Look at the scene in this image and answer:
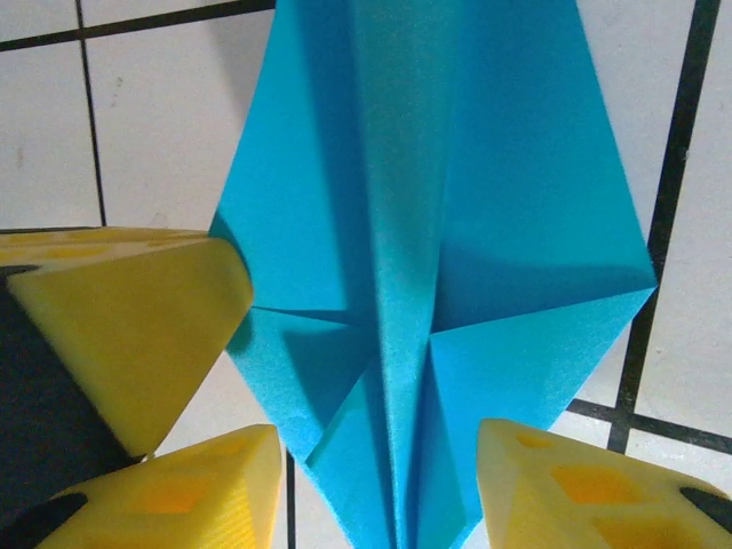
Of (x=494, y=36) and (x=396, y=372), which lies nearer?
(x=494, y=36)

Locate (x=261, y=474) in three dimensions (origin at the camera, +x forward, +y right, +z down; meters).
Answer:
(0.081, -0.019, 0.035)

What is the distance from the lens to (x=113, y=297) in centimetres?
6.9

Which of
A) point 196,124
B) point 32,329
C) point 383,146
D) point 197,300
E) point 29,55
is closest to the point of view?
point 32,329

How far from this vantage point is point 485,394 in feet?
0.373

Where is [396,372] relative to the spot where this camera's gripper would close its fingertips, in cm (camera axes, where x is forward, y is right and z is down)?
(2.6, 0.6, -1.0)

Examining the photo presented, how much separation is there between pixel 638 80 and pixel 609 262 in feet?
0.123

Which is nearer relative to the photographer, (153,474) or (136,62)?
(153,474)

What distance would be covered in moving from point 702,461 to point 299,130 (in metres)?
0.123

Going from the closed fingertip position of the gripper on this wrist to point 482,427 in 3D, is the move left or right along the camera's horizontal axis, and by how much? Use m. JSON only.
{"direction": "right", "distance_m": 0.021}

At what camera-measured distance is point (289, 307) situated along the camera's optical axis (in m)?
0.127

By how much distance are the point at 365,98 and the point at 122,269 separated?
0.216ft

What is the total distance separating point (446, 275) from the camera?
0.112 m

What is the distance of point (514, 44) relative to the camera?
9.6cm

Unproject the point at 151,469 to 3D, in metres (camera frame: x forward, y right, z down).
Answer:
(0.072, -0.034, 0.030)

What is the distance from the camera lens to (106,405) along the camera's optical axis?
69mm

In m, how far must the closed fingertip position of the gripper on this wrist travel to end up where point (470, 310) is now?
0.040

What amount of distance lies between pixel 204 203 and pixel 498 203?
0.341 feet

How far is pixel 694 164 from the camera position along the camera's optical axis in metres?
0.090

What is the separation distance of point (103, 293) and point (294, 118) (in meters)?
0.068

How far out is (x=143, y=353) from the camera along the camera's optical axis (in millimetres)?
72

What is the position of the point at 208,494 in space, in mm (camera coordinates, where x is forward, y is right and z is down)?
(65, -23, 31)

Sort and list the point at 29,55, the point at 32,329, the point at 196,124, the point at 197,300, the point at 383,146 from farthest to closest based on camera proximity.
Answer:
the point at 29,55 > the point at 196,124 > the point at 383,146 > the point at 197,300 > the point at 32,329

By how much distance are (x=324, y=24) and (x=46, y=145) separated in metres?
0.162

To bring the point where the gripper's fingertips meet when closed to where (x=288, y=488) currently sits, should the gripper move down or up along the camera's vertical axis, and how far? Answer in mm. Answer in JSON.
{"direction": "down", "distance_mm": 44}

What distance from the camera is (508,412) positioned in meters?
0.113
